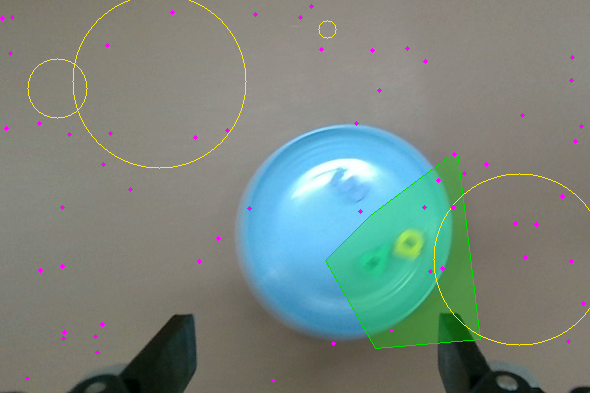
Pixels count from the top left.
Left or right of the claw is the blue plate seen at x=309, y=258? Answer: Left
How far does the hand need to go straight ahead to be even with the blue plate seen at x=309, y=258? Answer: ~23.6cm
